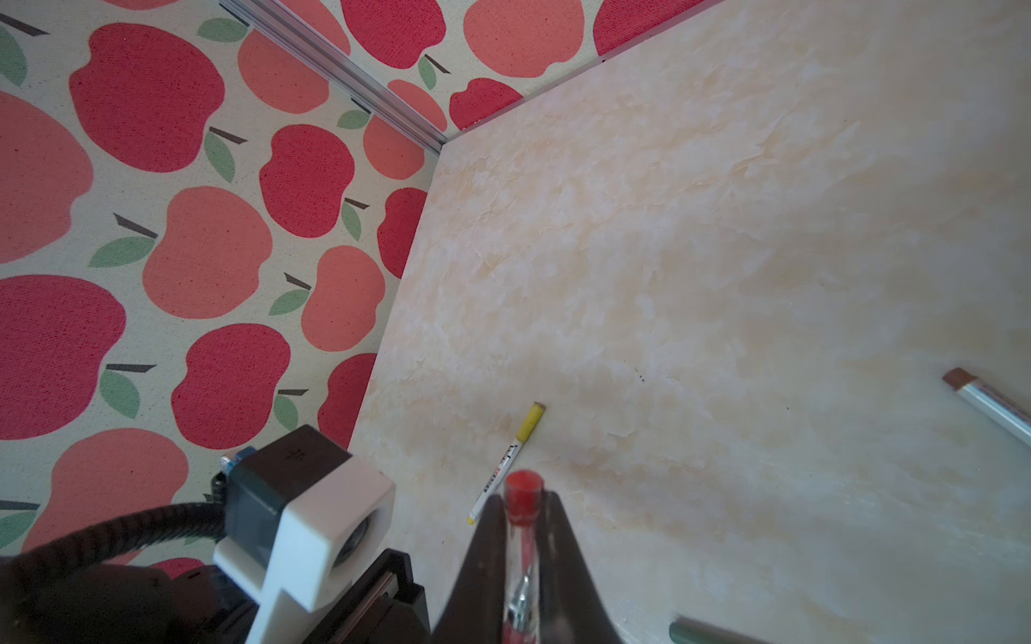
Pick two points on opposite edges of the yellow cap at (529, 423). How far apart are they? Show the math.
True size ~ 4.2 cm
Edge pixels: (520, 441), (540, 403)
Size in pixels = sqrt((540 - 520)**2 + (441 - 403)**2) = 43 px
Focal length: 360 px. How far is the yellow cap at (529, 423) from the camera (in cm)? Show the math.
Depth = focal length * true size / size in pixels = 360 * 4.2 / 43 = 35.2 cm
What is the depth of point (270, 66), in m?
0.589
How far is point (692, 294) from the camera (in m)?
0.292
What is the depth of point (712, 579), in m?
0.230
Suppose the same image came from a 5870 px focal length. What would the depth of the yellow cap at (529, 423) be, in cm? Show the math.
Depth = focal length * true size / size in pixels = 5870 * 4.2 / 43 = 573.3 cm
